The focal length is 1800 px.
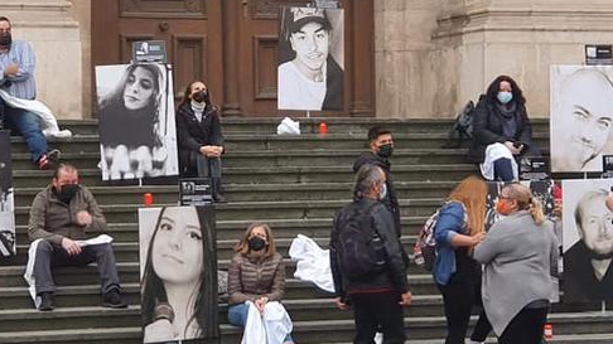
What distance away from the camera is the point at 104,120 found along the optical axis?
1689cm

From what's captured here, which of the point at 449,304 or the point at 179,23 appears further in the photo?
the point at 179,23

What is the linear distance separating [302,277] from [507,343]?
2.33 metres

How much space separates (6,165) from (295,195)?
3169 millimetres

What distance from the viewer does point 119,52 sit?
71.1 ft

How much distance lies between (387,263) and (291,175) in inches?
180

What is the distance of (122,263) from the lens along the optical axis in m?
15.7

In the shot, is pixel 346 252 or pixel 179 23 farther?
pixel 179 23

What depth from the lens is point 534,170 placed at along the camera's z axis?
52.7 ft

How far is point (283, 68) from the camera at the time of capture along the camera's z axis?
1886 cm

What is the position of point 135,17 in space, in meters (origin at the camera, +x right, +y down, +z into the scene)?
(-2.06, -1.87, 21.67)

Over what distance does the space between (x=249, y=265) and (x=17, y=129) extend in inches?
148

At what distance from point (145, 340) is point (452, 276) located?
8.15 ft

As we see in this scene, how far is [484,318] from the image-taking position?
579 inches

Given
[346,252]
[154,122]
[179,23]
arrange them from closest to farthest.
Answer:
[346,252], [154,122], [179,23]

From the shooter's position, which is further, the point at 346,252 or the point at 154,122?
the point at 154,122

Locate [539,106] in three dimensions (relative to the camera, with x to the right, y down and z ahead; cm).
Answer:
(270, -76, 2103)

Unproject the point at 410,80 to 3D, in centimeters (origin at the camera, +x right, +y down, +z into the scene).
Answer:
(129, -114, 2246)

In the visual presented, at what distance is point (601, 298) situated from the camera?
15.7 metres

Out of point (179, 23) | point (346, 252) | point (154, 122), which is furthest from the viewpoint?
point (179, 23)

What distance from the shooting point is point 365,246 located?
1339 centimetres

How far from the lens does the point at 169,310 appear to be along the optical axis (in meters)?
14.4

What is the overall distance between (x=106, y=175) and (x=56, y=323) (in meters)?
2.44
